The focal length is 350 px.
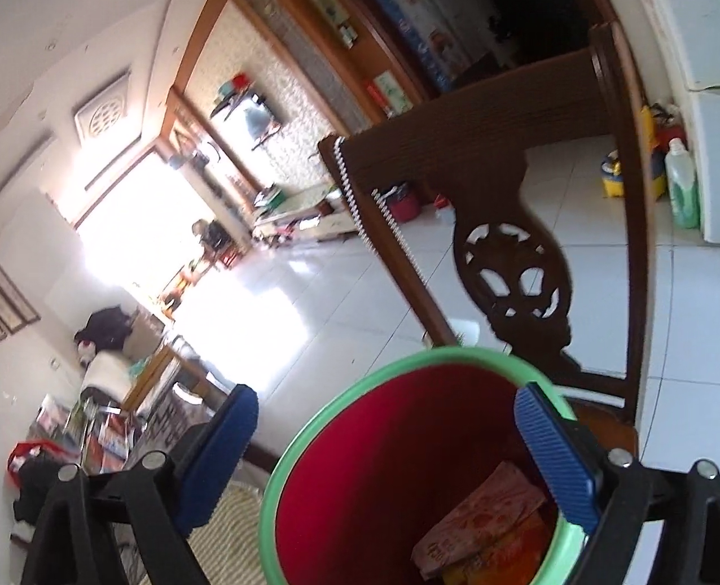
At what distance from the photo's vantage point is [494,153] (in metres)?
0.329

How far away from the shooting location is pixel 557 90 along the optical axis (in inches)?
9.24

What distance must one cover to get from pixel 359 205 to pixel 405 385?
288 mm

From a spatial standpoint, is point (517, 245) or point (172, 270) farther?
point (172, 270)

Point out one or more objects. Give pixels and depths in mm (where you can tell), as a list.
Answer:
- pink printed wrapper (475, 525)
- dark wooden chair (513, 253): 401 mm
- bin (390, 502): 315 mm
- striped cloth (232, 546): 297 mm

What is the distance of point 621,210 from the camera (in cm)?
120.2

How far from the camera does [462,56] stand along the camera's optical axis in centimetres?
204.2

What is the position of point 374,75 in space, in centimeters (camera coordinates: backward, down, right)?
(-184.7, -133.5, 6.5)

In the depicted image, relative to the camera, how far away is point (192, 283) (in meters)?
4.838

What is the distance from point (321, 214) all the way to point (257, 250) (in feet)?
6.572

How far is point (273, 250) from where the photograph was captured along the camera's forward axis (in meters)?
3.995

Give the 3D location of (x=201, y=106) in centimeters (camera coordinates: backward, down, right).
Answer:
(-322.0, -207.3, -182.5)

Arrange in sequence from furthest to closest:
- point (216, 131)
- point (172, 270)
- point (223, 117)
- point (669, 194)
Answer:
point (172, 270)
point (216, 131)
point (223, 117)
point (669, 194)

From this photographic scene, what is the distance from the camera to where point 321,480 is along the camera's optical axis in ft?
0.932

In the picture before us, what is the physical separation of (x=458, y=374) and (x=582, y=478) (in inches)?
8.07

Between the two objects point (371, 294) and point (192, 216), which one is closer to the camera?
point (371, 294)

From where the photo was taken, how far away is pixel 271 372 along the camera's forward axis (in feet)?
6.948

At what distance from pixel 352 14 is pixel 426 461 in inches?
84.88
